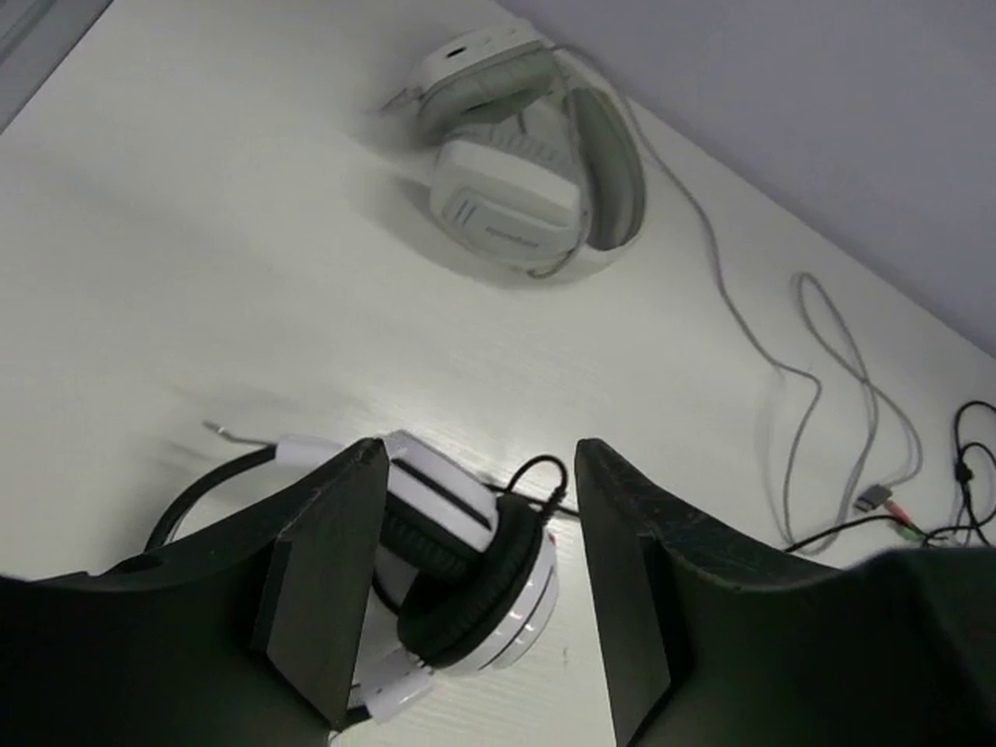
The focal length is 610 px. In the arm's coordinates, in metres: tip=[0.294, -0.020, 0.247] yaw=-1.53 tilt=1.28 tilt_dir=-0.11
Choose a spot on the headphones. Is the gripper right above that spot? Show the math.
Headphones: pixel (469, 578)
Spot straight below the gripper: (302, 539)
Error right in the picture ≈ 0.067 m
Error up in the picture ≈ -0.024 m
Picture right, in the arm's axes = (cos(yaw), sin(yaw)) = (cos(-1.53), sin(-1.53)) = (0.041, -0.999)
Picture up, in the arm's axes = (-sin(yaw), cos(yaw)) = (0.999, 0.041)
Move = error right × picture right + error up × picture up = 0.067 × (0.041, -0.999) + (-0.024) × (0.999, 0.041) = (-0.021, -0.068) m
New position = tip + move = (0.294, -0.020) + (-0.021, -0.068) = (0.273, -0.088) m
Length of the move = √((-0.021)² + (-0.068)²) = 0.071 m
Lined up (within 0.02 m)? 0.071 ≥ 0.02, so no
